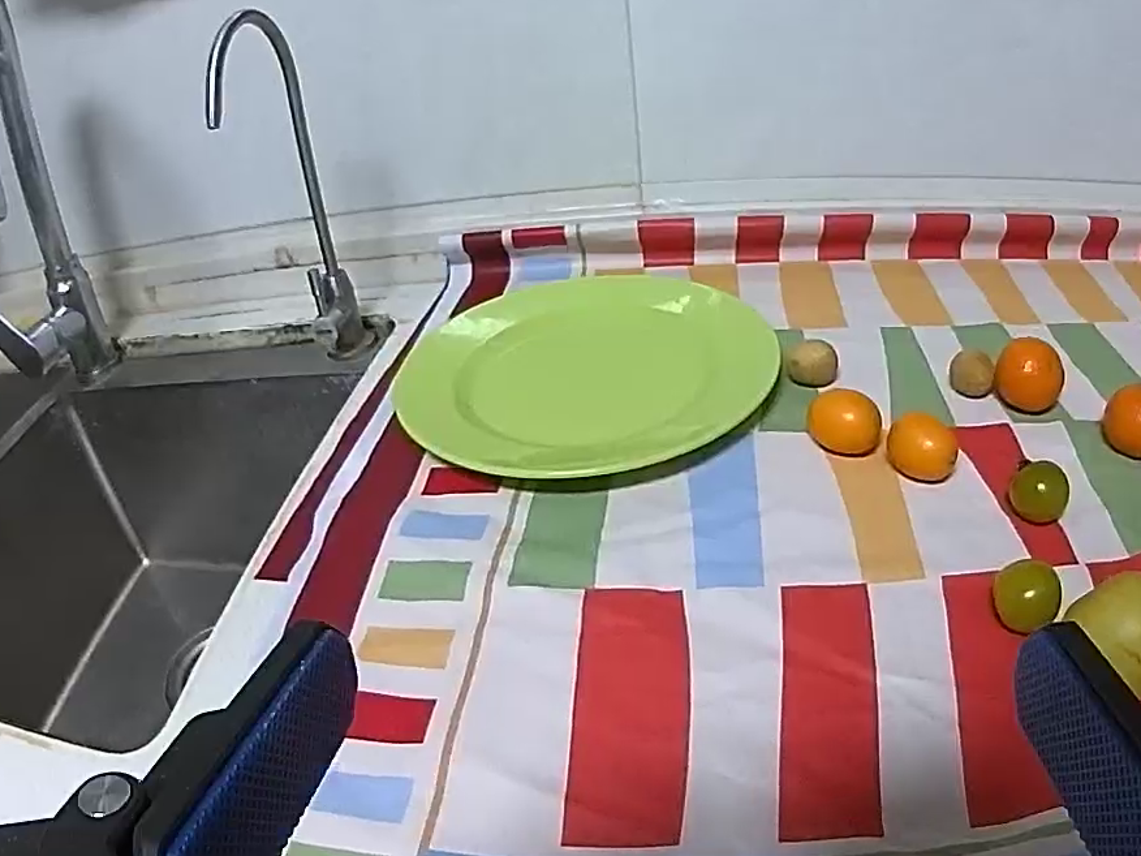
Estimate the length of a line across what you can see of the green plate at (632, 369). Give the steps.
True span ≈ 22.0 cm
Edges: (396, 407), (778, 346)
Span in pixels = √((778 − 396)² + (407 − 346)²) = 387 px
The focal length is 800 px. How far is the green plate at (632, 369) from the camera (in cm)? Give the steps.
Distance from the camera = focal length × true span ÷ span in pixels = 800 × 22.0 ÷ 387 = 45.5 cm
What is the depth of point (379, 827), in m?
0.231
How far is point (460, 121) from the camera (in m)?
0.572
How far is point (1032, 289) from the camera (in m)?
0.551
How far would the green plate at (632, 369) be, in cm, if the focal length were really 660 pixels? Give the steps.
Distance from the camera = focal length × true span ÷ span in pixels = 660 × 22.0 ÷ 387 = 37.5 cm
